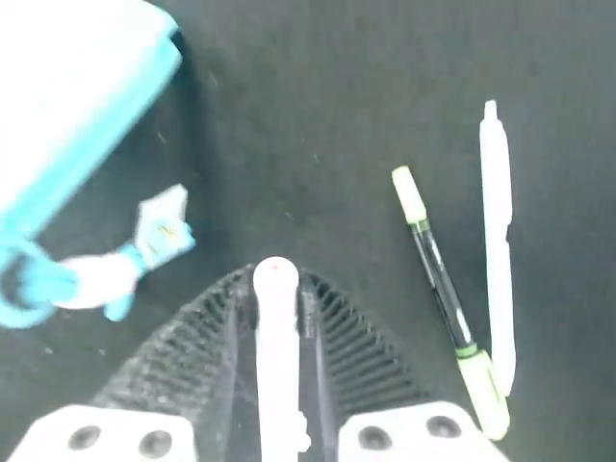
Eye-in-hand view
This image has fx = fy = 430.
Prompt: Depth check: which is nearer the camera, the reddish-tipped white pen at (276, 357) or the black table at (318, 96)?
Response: reddish-tipped white pen

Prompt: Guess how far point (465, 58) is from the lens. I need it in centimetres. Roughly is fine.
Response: 23

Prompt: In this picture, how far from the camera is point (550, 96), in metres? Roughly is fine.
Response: 0.23

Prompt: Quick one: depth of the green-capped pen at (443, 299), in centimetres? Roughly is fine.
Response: 22

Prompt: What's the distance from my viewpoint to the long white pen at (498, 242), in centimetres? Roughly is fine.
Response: 22

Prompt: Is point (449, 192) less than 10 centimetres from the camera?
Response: No

